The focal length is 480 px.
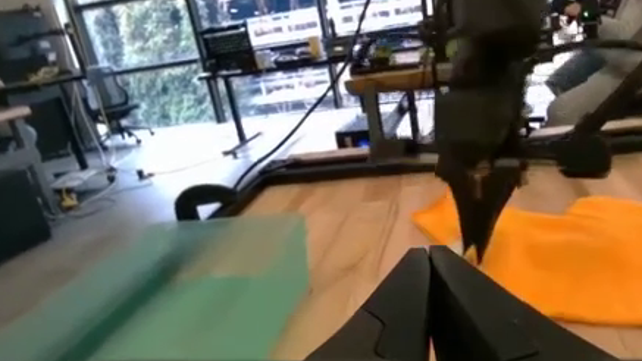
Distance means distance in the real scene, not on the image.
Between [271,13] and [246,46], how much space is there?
390 millimetres

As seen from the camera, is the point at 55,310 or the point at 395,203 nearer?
the point at 55,310

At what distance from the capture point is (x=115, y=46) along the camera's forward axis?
16.014 ft

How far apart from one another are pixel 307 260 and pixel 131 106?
4970 millimetres

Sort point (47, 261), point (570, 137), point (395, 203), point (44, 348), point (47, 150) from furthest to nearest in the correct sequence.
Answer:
point (47, 150)
point (47, 261)
point (395, 203)
point (44, 348)
point (570, 137)

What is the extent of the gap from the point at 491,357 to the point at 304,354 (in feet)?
1.165

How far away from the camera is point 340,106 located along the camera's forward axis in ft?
14.151

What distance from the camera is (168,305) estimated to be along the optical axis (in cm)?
50.7

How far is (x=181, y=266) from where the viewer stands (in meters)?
0.557

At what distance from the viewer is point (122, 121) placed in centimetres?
509.7

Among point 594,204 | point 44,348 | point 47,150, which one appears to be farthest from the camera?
point 47,150

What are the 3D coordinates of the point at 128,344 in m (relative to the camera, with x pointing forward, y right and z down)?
(0.454, -0.173, 0.149)

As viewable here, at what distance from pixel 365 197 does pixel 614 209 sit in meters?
0.337

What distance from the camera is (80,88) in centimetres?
458.5

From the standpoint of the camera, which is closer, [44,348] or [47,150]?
[44,348]

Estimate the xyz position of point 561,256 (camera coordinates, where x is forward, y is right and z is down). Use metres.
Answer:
(0.432, 0.232, 0.073)

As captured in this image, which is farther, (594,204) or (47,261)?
(47,261)

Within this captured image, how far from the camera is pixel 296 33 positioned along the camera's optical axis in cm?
434.3

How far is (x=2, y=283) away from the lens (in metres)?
2.900

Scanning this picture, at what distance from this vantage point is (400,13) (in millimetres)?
3960

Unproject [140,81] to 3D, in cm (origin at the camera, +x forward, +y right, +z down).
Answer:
(493.0, -175.1, -97.5)

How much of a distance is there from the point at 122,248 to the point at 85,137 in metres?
4.675

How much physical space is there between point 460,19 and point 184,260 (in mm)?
402
